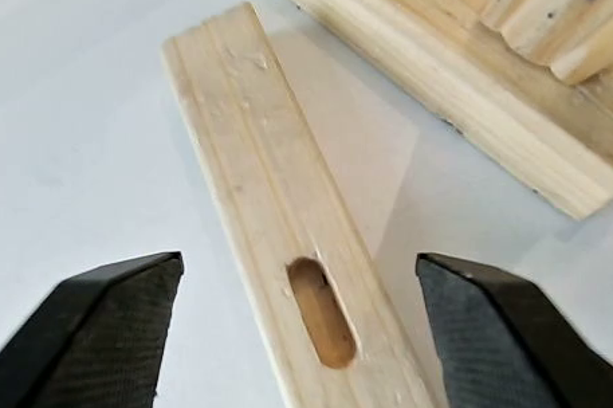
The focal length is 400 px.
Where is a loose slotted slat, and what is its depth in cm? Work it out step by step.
Location: (313, 303)
Edge pixels: (255, 313), (371, 263)
Size in the image = √((371 - 255)² + (313 - 263)²) = 126 px
Real size ≈ 3.4 cm
Distance = focal length · real size / size in the image = 400 · 3.4 / 126 = 10.8 cm
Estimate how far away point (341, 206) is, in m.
0.117
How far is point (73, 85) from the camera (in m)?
0.162
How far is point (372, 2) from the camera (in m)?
0.142
